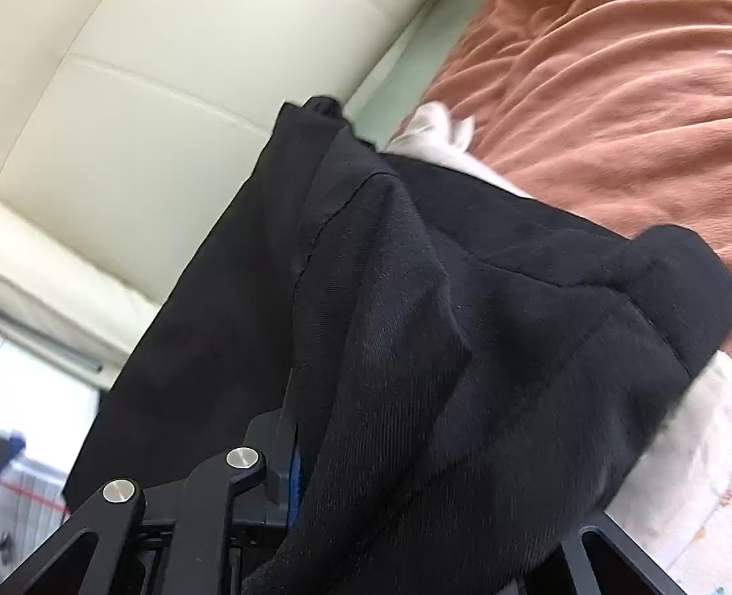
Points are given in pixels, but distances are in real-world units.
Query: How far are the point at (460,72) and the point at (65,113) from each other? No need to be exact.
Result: 443 millimetres
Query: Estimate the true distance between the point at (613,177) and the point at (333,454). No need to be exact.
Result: 206 millimetres
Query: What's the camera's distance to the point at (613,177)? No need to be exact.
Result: 190 millimetres
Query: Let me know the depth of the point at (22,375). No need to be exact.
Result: 367 millimetres
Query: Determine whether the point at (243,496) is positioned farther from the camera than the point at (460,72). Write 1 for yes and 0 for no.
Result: 0
